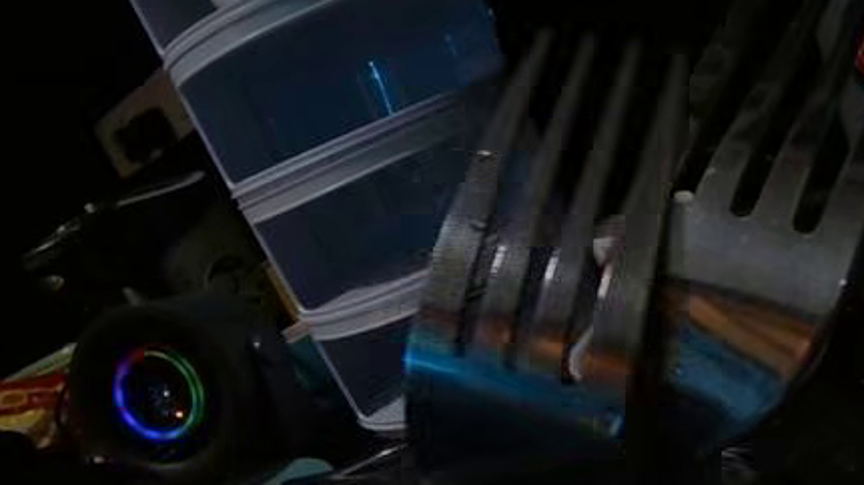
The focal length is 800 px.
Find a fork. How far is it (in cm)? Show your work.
Position in the image: (518, 409)
Edges: (408, 386), (618, 439)
Apparent size = √((618 - 408)² + (439 - 386)²) = 217 px
True size ≈ 2.6 cm
Depth = focal length · true size / apparent size = 800 · 2.6 / 217 = 9.6 cm
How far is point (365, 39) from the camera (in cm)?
56.0
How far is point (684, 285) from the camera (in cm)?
9.6
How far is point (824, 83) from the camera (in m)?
0.11
